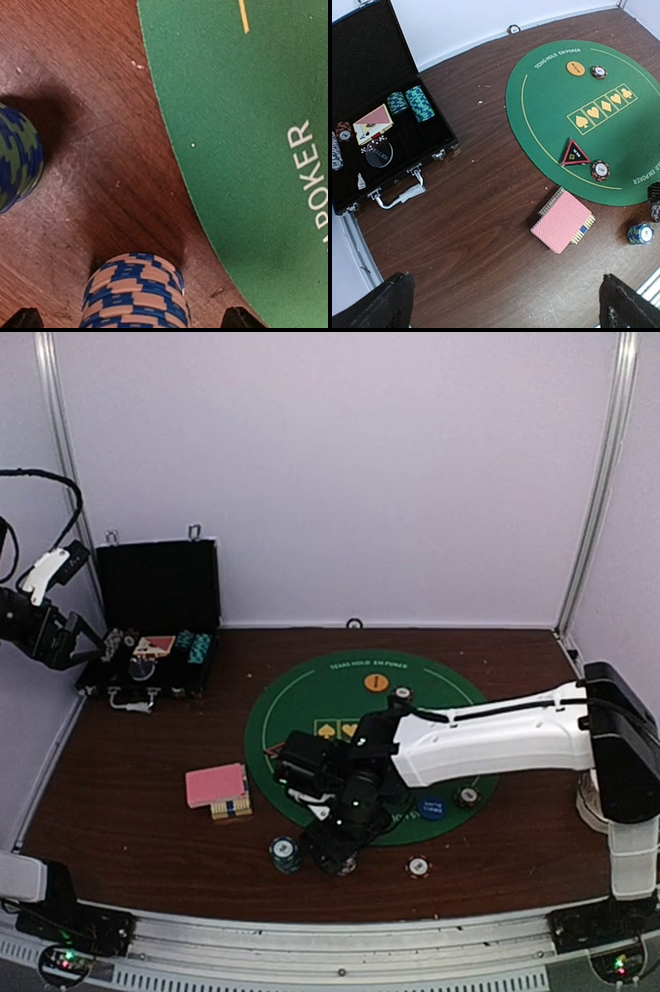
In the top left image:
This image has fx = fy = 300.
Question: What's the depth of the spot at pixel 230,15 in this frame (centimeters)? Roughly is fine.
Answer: roughly 9cm

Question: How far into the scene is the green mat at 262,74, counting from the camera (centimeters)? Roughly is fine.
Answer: roughly 10cm

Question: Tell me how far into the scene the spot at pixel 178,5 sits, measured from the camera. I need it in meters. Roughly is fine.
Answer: roughly 0.09m

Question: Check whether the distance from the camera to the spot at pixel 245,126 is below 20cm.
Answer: yes

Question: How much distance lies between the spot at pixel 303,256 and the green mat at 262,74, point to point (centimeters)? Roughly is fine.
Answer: roughly 8cm

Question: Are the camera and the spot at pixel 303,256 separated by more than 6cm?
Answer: yes

